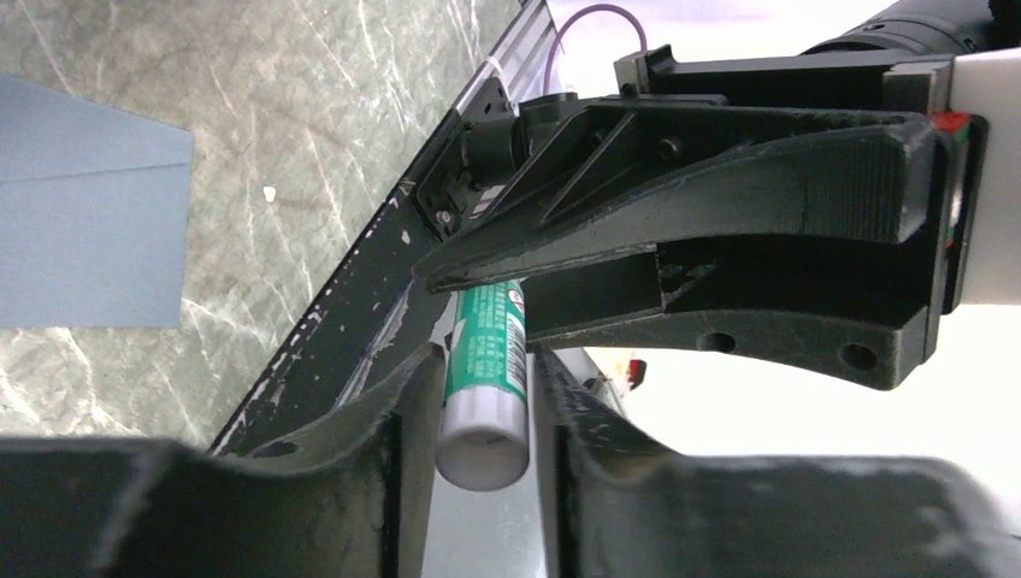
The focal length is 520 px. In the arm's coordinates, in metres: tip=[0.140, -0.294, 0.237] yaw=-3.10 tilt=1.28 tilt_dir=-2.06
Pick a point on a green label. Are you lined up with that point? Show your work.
Green label: at (487, 342)
Spot straight below the gripper: (116, 341)
Error right in the picture ≈ -0.024 m, after correcting for the viewing angle (in raw pixels, the point is right of the landing spot)
Error up in the picture ≈ 0.003 m
Picture right, in the arm's axes = (cos(yaw), sin(yaw)) = (cos(-3.10), sin(-3.10)) = (-0.999, -0.042)
Picture up, in the arm's axes = (-sin(yaw), cos(yaw)) = (0.042, -0.999)
Move = error right × picture right + error up × picture up = -0.024 × (-0.999, -0.042) + 0.003 × (0.042, -0.999) = (0.024, -0.002) m
Target = tip + move = (0.140, -0.294) + (0.024, -0.002) = (0.164, -0.296) m
Distance to move = √(0.024² + (-0.002)²) = 0.024 m
Lined up (within 0.02 m)? 0.024 ≥ 0.02, so no
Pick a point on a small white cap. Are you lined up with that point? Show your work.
Small white cap: at (483, 430)
Spot straight below the gripper: (116, 341)
Error right in the picture ≈ -0.043 m, after correcting for the viewing angle (in raw pixels, the point is right of the landing spot)
Error up in the picture ≈ -0.013 m
Picture right, in the arm's axes = (cos(yaw), sin(yaw)) = (cos(-3.10), sin(-3.10)) = (-0.999, -0.042)
Picture up, in the arm's axes = (-sin(yaw), cos(yaw)) = (0.042, -0.999)
Move = error right × picture right + error up × picture up = -0.043 × (-0.999, -0.042) + (-0.013) × (0.042, -0.999) = (0.042, 0.015) m
Target = tip + move = (0.140, -0.294) + (0.042, 0.015) = (0.182, -0.279) m
Distance to move = √(0.042² + 0.015²) = 0.045 m
Lined up (within 0.02 m)? 0.045 ≥ 0.02, so no
